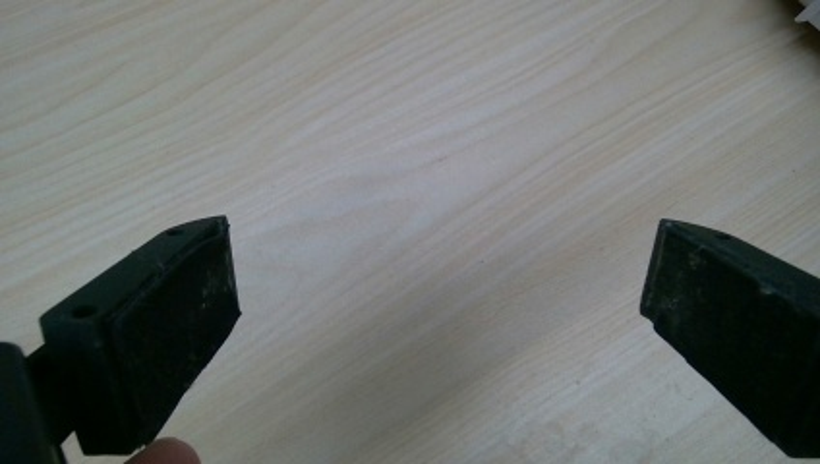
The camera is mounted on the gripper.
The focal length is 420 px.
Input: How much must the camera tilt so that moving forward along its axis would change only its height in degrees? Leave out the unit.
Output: 18
